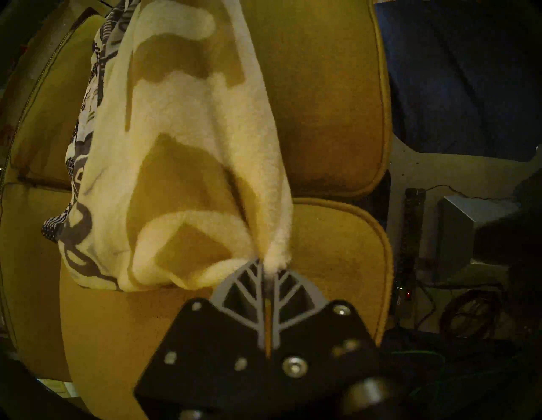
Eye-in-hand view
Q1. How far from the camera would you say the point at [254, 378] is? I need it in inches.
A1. 2.0 in

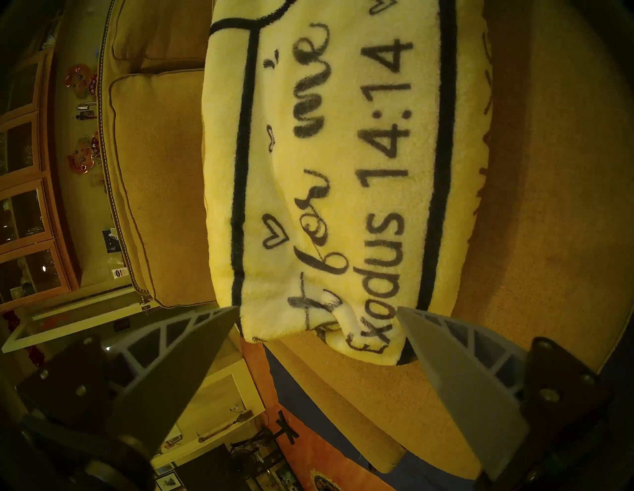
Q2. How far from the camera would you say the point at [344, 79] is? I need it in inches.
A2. 5.6 in

